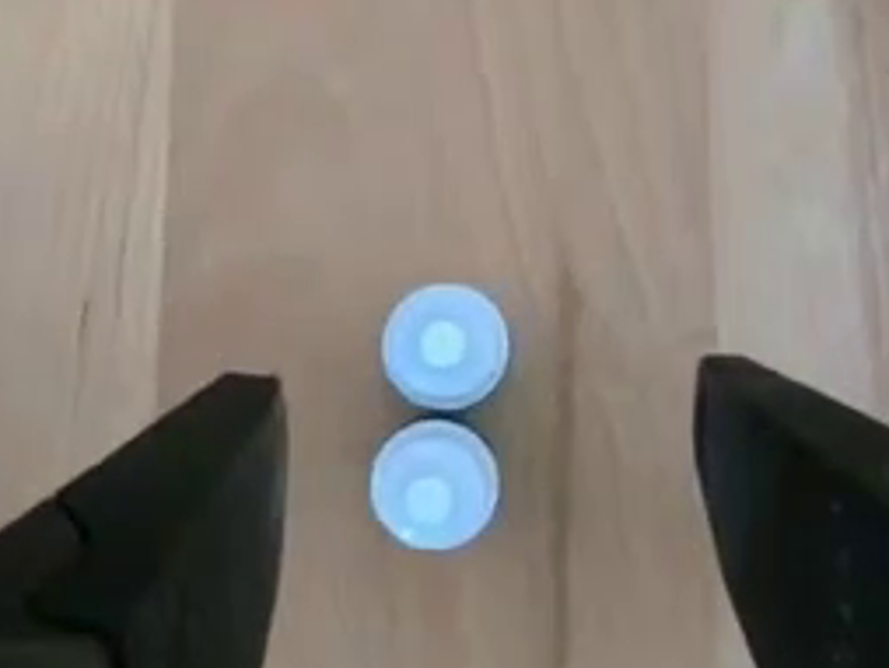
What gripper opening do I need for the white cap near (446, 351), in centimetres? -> around 1.7 cm
